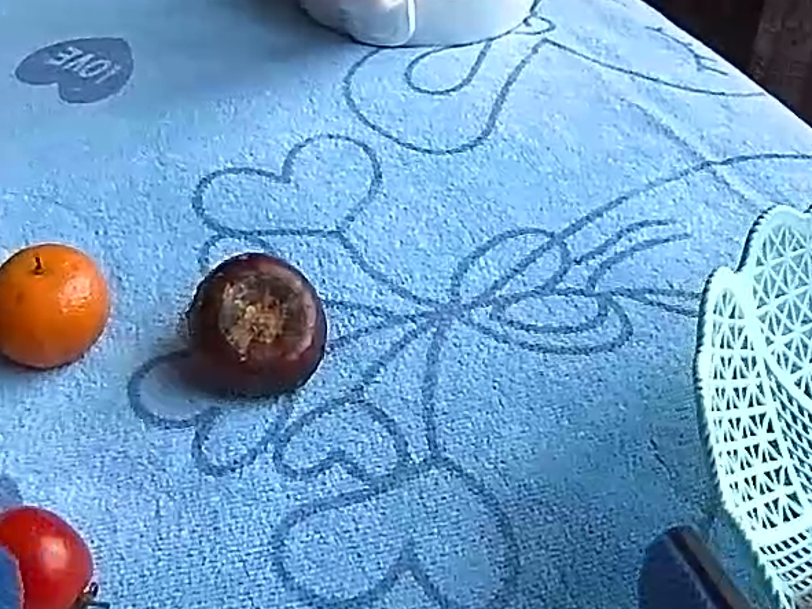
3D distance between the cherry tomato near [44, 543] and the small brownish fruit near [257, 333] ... 3.5 inches
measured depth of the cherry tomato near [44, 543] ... 7.3 inches
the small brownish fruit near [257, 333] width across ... 1.6 inches
